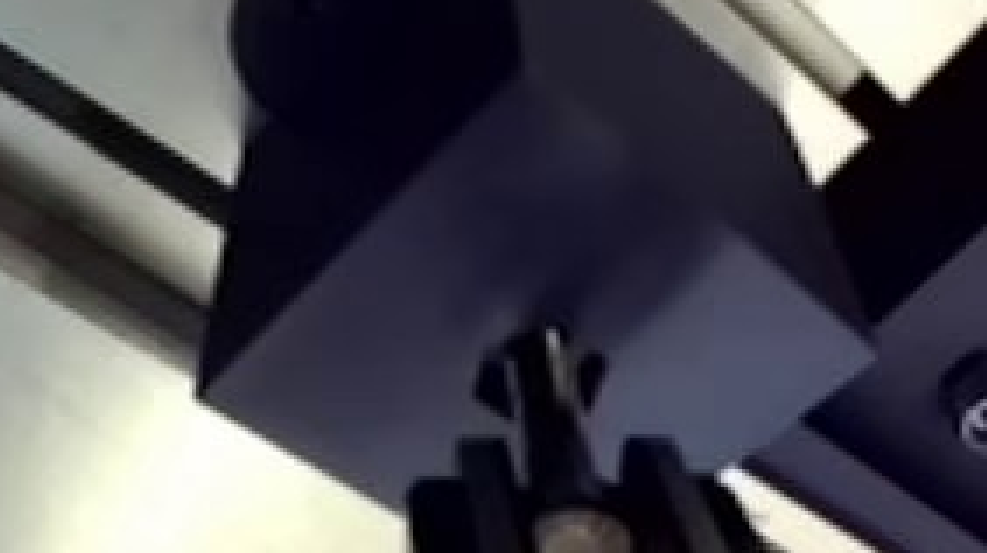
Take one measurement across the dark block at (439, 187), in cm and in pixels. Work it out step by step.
Physical size ≈ 9.8 cm
Opposite edges: (231, 210), (795, 150)
Size in pixels = √((795 − 231)² + (210 − 150)²) = 567 px
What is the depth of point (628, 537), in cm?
16.5
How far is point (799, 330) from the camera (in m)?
0.19
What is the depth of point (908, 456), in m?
0.29
